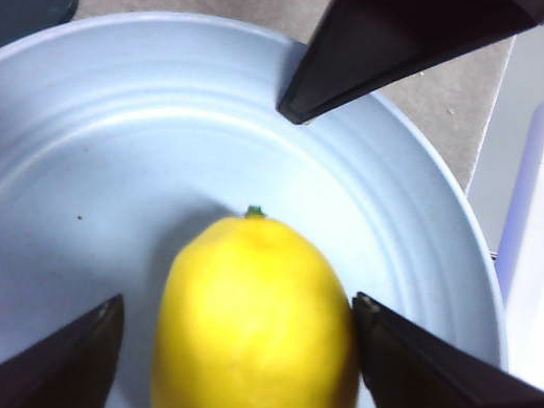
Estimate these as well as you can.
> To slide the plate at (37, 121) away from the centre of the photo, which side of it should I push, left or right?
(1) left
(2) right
(2)
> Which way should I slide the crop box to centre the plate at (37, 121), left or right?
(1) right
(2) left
(2)
